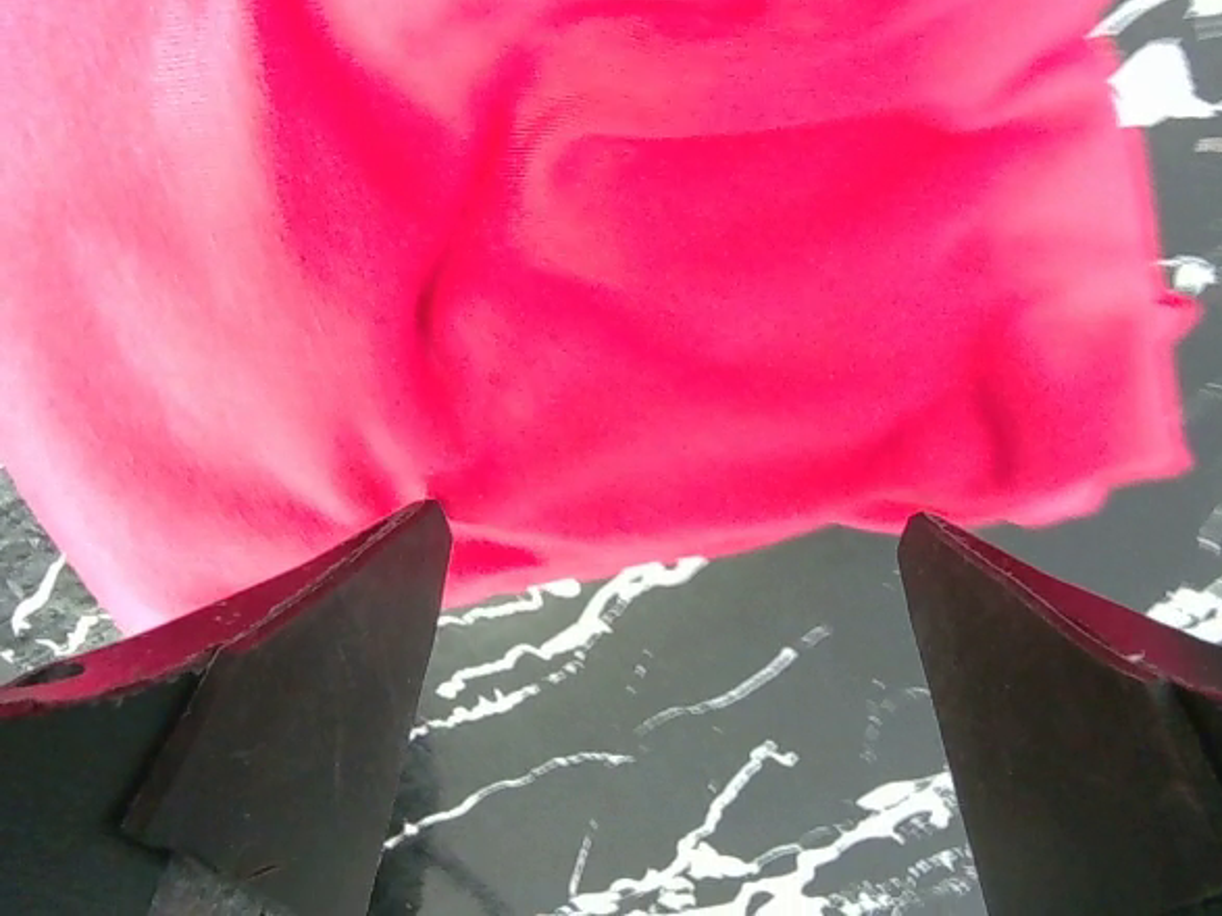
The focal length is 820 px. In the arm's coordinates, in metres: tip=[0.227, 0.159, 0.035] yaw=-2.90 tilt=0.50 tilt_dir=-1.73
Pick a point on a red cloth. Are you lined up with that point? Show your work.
Red cloth: pixel (646, 238)
Going straight down, the gripper lands at: (658, 515)
Offset right in the image ≈ 0.000 m
Offset up in the image ≈ 0.051 m
Image right, in the arm's axes = (cos(yaw), sin(yaw)) = (cos(-2.90), sin(-2.90)) = (-0.971, -0.239)
Image up, in the arm's axes = (-sin(yaw), cos(yaw)) = (0.239, -0.971)
Move = offset right × image right + offset up × image up = 0.000 × (-0.971, -0.239) + 0.051 × (0.239, -0.971) = (0.012, -0.050) m
New position = tip + move = (0.227, 0.159) + (0.012, -0.050) = (0.239, 0.109) m
Length of the move = √(0.012² + (-0.050)²) = 0.051 m
Lined up (within 0.02 m)? 0.051 ≥ 0.02, so no
